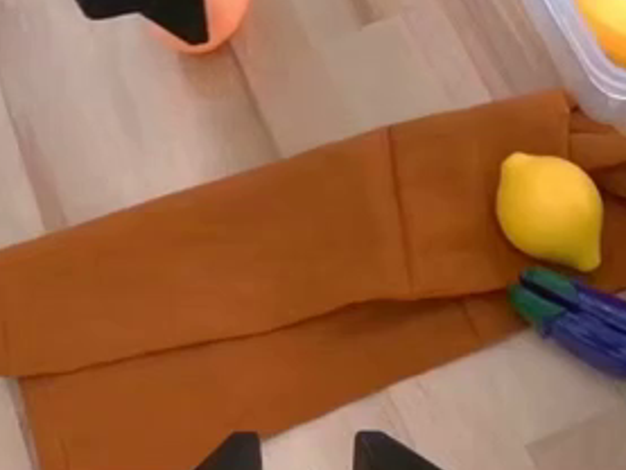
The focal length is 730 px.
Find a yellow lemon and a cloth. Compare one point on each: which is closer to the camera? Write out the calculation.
Yellow lemon: pixel (548, 206), depth ≈ 33.0 cm
Cloth: pixel (195, 319), depth ≈ 37.8 cm
Comparison: 33.0 < 37.8
Closer to the camera: yellow lemon
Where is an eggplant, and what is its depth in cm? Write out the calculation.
Location: (611, 333)
Edges: (578, 356), (605, 294)
Span in pixels = √((605 − 578)² + (356 − 294)²) = 68 px
Actual span ≈ 3.0 cm
Depth = focal length × actual span ÷ span in pixels = 730 × 3.0 ÷ 68 = 32.2 cm
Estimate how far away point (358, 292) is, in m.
0.354
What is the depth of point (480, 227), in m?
0.354
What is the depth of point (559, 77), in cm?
38.2
